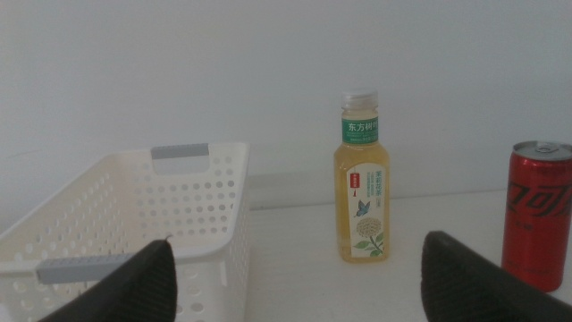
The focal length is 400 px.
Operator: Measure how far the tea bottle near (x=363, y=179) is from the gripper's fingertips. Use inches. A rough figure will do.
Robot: ~13 in
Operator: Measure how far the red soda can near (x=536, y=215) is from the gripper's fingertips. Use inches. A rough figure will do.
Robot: ~14 in
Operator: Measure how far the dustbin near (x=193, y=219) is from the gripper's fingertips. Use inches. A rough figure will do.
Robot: ~18 in
